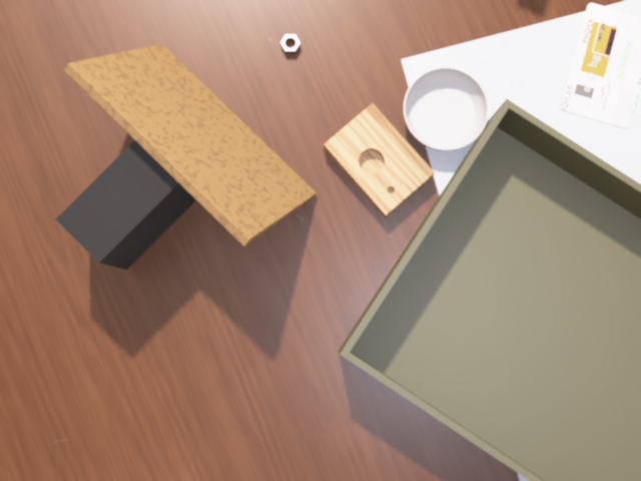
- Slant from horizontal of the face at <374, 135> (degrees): 0°
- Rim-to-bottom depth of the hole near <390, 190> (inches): 0.2in
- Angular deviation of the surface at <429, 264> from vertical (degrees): 90°
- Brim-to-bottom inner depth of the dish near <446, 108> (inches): 0.6in
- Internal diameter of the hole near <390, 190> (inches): 0.2in
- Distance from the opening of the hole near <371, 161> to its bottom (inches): 0.4in
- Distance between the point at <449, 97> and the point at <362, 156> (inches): 3.1in
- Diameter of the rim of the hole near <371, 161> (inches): 0.7in
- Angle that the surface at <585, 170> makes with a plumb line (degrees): 0°
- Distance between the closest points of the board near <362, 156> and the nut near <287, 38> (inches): 2.7in
